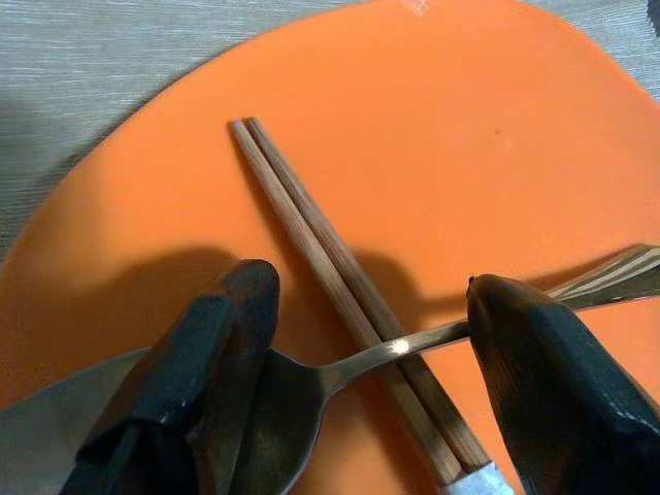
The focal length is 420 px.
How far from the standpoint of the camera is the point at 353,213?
123 mm

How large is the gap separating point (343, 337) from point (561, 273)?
0.239ft

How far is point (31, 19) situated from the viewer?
0.141 m

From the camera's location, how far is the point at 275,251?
117 millimetres

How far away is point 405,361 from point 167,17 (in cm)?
14.8

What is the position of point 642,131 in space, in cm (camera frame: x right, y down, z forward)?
(12.1, -4.7, 16.2)

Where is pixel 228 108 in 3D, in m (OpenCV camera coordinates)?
(-0.033, -0.044, 0.130)

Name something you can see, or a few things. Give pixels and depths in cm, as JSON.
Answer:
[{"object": "chopsticks", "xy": [340, 278], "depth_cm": 11.0}, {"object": "spoon", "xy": [310, 377], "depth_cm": 9.9}]

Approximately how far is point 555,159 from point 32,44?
0.183 m

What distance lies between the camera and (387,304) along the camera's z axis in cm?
10.9

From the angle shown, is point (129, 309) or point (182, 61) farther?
point (182, 61)

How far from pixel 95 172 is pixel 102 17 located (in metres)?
0.075

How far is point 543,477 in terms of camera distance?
0.068 metres

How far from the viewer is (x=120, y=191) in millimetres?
111

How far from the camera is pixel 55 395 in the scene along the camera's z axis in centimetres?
8.4

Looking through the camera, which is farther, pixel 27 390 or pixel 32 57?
pixel 32 57

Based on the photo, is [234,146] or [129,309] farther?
[234,146]

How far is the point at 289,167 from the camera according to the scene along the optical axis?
123 mm
